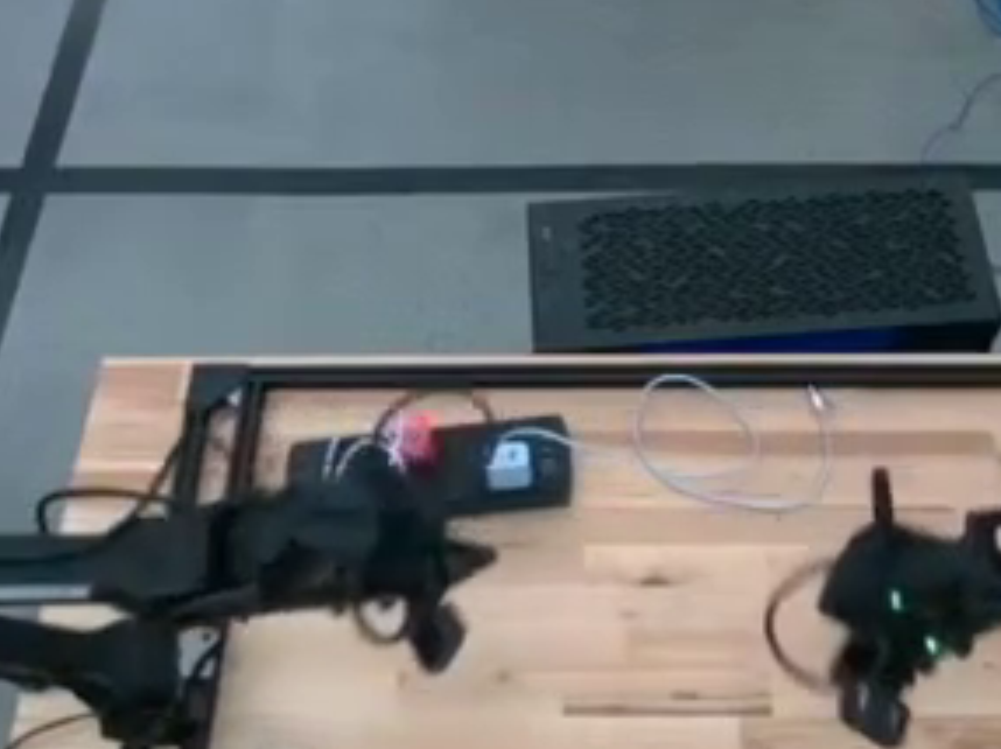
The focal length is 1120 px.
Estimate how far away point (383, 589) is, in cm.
86.0
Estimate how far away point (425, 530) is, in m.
0.830
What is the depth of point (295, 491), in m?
0.751
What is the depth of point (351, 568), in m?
0.826
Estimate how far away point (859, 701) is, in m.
0.822
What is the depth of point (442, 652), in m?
0.844
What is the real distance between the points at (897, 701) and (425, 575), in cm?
37.3
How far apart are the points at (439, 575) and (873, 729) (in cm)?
35.2
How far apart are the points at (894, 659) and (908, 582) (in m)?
0.129
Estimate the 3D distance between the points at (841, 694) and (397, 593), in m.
0.351
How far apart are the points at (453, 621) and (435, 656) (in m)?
0.031
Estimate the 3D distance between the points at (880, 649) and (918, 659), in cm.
3.0
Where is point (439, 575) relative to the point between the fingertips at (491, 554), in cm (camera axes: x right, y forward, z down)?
-3.1, -7.4, 1.5
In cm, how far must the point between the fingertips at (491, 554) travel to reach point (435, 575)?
8.4
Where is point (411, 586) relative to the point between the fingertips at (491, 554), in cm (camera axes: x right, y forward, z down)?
-5.3, -7.4, 2.3
